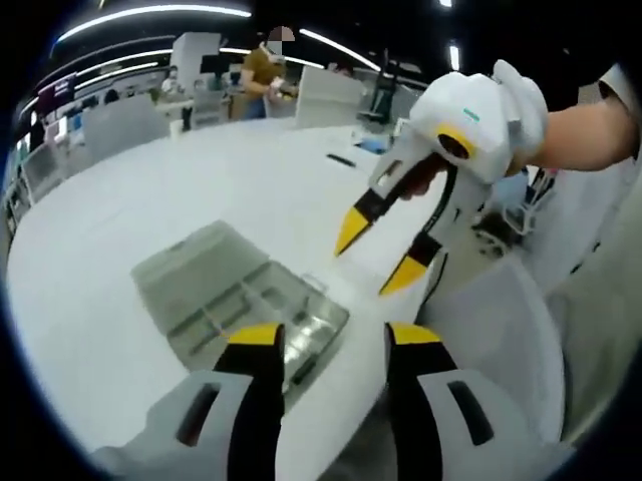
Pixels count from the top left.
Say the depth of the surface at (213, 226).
The surface at (213, 226) sits about 285 mm away.
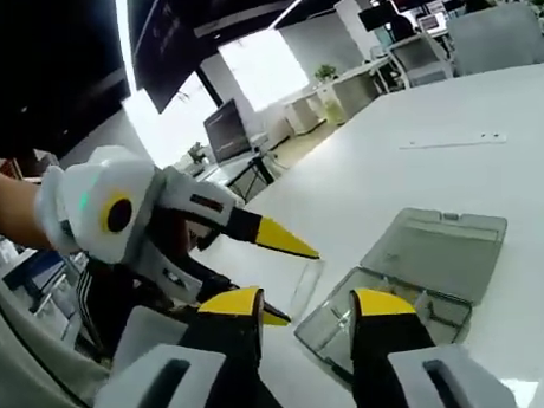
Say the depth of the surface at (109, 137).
The surface at (109, 137) sits about 3842 mm away.
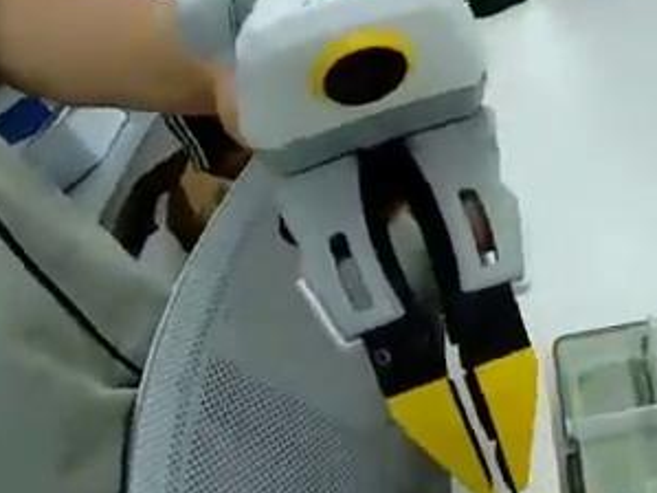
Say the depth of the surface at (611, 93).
The surface at (611, 93) sits about 391 mm away.
